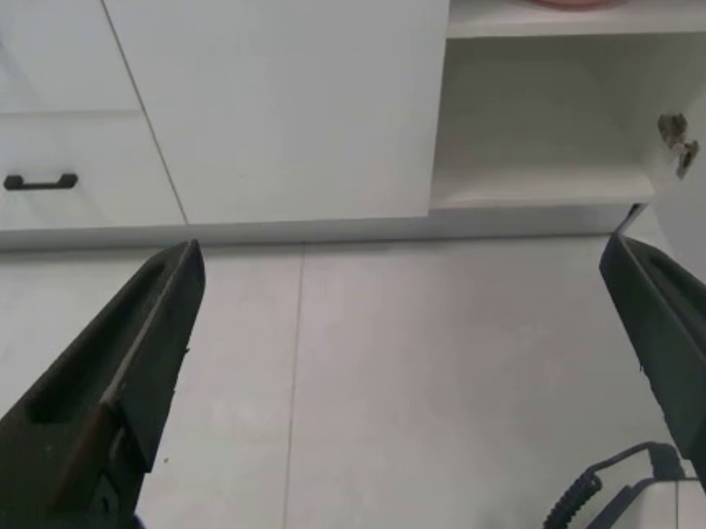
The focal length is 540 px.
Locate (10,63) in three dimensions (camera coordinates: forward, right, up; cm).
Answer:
(67.5, -42.2, 24.8)

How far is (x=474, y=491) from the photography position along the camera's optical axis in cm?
71.7

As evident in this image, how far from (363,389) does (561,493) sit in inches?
12.21

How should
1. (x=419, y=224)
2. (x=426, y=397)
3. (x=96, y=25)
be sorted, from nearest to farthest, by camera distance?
1. (x=96, y=25)
2. (x=426, y=397)
3. (x=419, y=224)

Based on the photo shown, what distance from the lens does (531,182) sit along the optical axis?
0.905m

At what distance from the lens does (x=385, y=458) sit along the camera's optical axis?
747 mm

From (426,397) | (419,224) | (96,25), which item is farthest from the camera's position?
(419,224)

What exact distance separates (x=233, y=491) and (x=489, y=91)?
85.9cm

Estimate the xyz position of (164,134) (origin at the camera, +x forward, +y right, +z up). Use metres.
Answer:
(0.761, -0.263, 0.180)

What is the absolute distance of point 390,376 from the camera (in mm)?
834

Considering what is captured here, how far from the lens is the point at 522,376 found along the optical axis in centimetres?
83.2

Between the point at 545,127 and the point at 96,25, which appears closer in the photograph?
the point at 96,25

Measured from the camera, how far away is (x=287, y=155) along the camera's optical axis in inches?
31.33

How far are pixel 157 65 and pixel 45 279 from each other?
49.4cm

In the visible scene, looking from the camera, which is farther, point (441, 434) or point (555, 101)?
point (555, 101)

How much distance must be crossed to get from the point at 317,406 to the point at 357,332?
0.144 meters

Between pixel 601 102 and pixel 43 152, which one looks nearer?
pixel 43 152

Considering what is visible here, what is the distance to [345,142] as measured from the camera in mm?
783

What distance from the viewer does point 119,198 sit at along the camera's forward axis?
84.6cm

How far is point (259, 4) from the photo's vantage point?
63.2 centimetres

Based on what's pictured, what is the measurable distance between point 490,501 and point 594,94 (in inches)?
31.77

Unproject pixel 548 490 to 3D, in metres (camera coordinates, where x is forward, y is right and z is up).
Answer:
(0.715, 0.264, -0.307)

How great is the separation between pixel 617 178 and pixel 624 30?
12.25 inches
